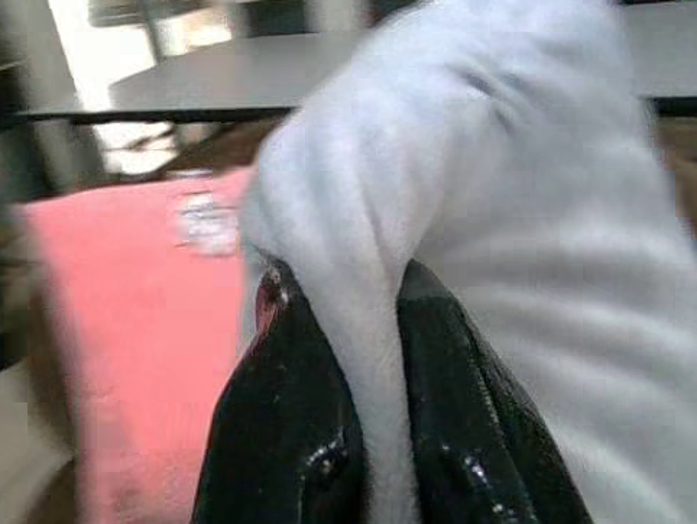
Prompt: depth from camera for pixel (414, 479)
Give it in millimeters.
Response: About 62mm from the camera.

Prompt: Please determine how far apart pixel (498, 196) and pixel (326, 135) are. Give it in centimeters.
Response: About 4.7cm apart.

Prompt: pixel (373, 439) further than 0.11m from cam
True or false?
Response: false

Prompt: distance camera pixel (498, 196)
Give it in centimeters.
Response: 11.8cm, roughly.

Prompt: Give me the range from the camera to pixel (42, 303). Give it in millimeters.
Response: Its depth is about 662mm.

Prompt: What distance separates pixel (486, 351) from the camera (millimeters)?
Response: Approximately 68mm.

